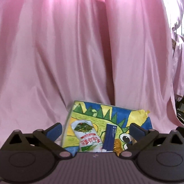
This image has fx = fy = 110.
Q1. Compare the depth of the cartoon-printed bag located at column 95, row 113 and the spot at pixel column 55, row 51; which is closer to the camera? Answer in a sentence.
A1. Of the spot at pixel column 55, row 51 and the cartoon-printed bag located at column 95, row 113, the one nearer the lens is the spot at pixel column 55, row 51.

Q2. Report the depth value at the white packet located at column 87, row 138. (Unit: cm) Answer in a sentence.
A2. From the viewpoint of this photo, the white packet located at column 87, row 138 is 33cm away.

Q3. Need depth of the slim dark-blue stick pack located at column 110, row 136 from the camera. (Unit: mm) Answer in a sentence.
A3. The camera sees the slim dark-blue stick pack located at column 110, row 136 at a depth of 353mm.

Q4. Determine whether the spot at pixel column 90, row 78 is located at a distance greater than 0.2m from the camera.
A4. Yes.

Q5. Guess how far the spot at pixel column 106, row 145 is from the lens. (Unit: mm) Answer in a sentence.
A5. The depth of the spot at pixel column 106, row 145 is 320mm.

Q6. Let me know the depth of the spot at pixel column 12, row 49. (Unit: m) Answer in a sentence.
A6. The spot at pixel column 12, row 49 appears at a camera distance of 0.30m.

